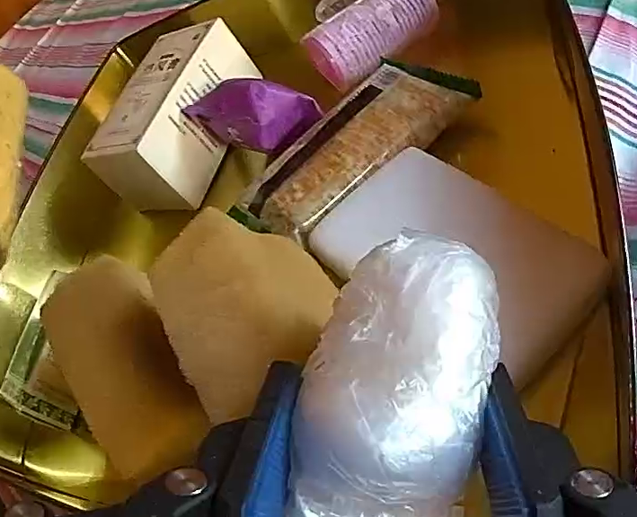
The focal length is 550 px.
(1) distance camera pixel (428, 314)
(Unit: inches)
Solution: about 4.0 inches
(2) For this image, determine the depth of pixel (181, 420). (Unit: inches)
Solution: about 6.2 inches
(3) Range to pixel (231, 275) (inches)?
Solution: about 5.8 inches
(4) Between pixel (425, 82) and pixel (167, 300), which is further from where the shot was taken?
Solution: pixel (425, 82)
